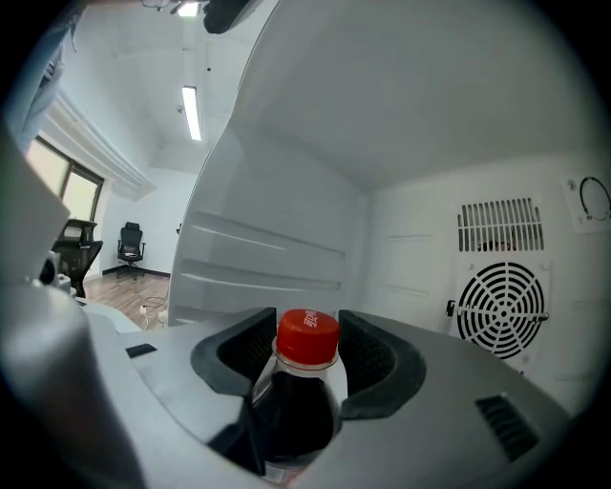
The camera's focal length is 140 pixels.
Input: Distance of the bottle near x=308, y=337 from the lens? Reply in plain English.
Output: The depth of the bottle near x=308, y=337 is 2.7 inches.
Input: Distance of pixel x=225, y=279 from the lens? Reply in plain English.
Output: The depth of pixel x=225, y=279 is 4.5 inches.
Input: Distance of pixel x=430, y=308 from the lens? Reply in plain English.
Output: The depth of pixel x=430, y=308 is 4.4 inches.
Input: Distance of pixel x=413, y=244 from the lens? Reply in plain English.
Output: The depth of pixel x=413, y=244 is 5.6 inches.
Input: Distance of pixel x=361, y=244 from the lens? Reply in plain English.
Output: The depth of pixel x=361, y=244 is 7.7 inches.
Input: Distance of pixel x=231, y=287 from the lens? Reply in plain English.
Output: The depth of pixel x=231, y=287 is 4.6 inches.
